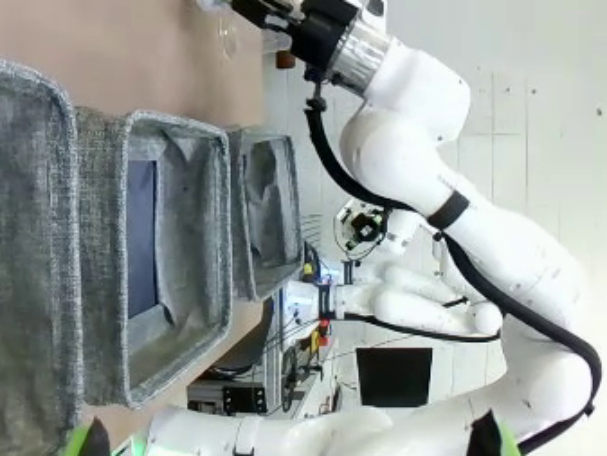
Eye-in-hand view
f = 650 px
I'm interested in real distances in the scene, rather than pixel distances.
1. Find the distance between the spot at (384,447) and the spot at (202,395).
~134.3 centimeters
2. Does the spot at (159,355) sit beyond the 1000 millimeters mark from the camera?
no
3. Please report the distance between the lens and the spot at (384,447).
~88.5 centimeters
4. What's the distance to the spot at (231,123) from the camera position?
~97.6 centimeters
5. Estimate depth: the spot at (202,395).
~212.4 centimeters
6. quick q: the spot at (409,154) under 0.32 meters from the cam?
no
